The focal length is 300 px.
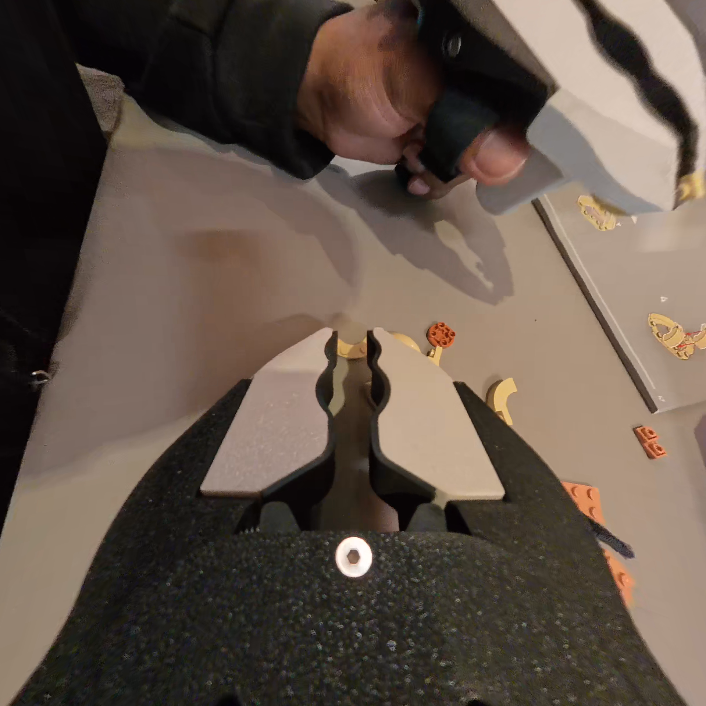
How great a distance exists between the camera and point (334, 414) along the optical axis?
0.507 ft

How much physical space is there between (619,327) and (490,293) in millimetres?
82

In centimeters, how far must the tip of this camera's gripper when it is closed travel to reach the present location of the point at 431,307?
6.6

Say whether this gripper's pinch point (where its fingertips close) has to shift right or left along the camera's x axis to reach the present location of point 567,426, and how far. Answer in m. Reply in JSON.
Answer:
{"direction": "right", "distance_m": 0.119}

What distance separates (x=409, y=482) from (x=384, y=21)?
187 mm

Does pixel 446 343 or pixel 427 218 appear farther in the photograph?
pixel 427 218

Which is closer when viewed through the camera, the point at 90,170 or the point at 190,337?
the point at 190,337

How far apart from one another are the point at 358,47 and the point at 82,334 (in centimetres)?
19.8

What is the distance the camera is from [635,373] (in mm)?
176

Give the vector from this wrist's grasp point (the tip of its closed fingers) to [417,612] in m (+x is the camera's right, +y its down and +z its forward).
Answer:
(0.010, 0.048, -0.100)

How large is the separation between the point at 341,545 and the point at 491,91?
0.475 feet

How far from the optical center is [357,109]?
0.491 feet

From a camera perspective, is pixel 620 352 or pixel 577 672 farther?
pixel 620 352

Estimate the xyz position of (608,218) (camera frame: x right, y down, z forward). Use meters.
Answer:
(0.191, -0.101, 0.221)

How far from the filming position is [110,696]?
0.119 ft

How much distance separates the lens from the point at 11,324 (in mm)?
137

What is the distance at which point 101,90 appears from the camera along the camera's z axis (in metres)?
0.22

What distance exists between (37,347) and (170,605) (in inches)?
6.75

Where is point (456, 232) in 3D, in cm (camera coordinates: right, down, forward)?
(7.2, -8.4, 20.7)

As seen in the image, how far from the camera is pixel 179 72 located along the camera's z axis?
0.18 metres

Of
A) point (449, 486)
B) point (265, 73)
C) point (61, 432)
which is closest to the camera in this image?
point (449, 486)

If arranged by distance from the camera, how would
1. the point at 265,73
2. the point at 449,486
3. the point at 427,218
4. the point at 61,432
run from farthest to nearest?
the point at 427,218 → the point at 265,73 → the point at 61,432 → the point at 449,486

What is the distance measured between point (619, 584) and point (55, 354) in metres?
0.29

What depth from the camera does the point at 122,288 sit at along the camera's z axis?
0.17 metres

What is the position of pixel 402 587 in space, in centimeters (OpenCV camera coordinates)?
(0.8, 3.7, 4.6)

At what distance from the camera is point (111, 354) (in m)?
0.15

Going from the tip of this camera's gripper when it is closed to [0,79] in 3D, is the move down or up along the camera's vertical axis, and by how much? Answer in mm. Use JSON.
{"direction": "up", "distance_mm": 111}
